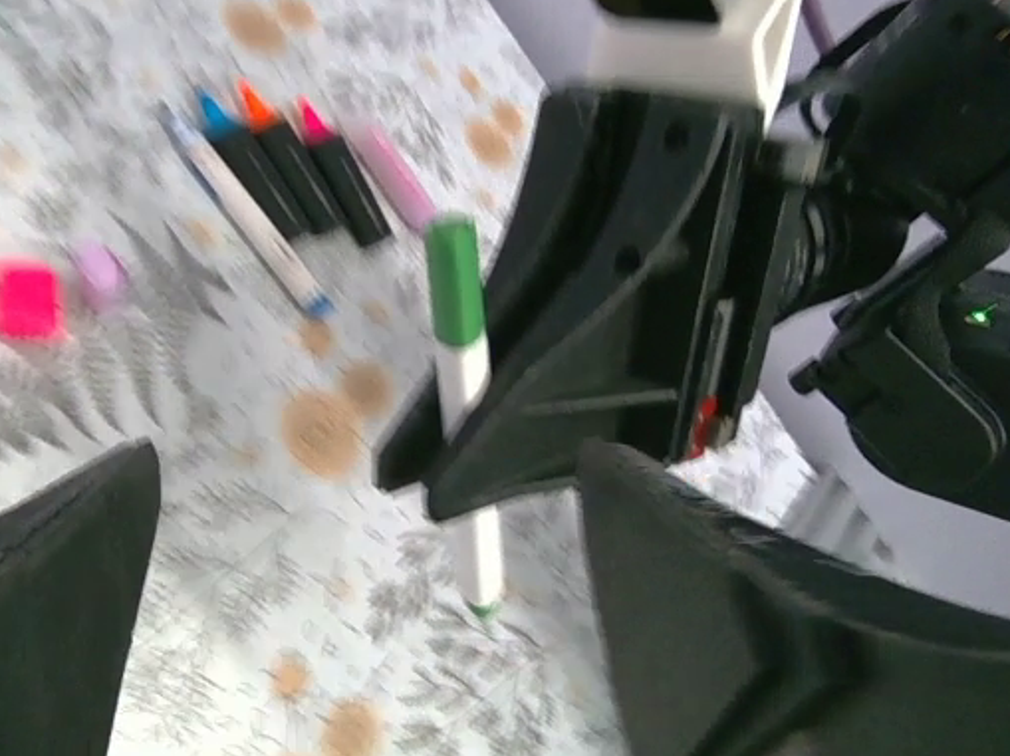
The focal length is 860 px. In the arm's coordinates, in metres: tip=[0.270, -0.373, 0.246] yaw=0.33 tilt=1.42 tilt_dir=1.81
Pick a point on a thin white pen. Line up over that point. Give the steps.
Thin white pen: pixel (205, 163)
Going straight down, the gripper lands at: (45, 667)
Gap right in the image ≈ 0.030 m
Gap up in the image ≈ 0.253 m
Image right, in the arm's axes = (cos(yaw), sin(yaw)) = (cos(0.33), sin(0.33)) = (0.946, 0.324)
Image up, in the arm's axes = (-sin(yaw), cos(yaw)) = (-0.324, 0.946)
Move = gap right * image right + gap up * image up = 0.030 * (0.946, 0.324) + 0.253 * (-0.324, 0.946) = (-0.054, 0.249) m
Target = tip + move = (0.270, -0.373) + (-0.054, 0.249) = (0.216, -0.124) m
Length of the move = sqrt((-0.054)^2 + 0.249^2) = 0.255 m
Lined up before the move (within 0.02 m)? 0.255 >= 0.02, so no
